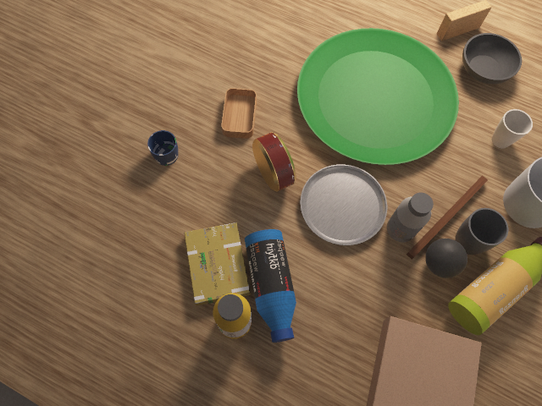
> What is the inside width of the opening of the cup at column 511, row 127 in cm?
4
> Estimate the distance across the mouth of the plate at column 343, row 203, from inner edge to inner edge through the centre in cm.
13
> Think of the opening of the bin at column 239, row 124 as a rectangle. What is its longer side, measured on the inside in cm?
8
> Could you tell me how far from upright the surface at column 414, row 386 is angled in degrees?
90
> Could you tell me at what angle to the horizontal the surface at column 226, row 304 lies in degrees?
0
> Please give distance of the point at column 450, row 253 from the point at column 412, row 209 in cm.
9
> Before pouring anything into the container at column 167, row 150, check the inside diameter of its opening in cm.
4
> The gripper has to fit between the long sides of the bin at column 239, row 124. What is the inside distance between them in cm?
5
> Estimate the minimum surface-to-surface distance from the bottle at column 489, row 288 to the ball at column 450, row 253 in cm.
2
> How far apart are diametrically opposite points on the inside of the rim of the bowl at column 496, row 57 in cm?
9
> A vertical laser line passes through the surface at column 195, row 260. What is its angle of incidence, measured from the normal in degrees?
0
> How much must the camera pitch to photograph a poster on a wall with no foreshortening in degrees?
68
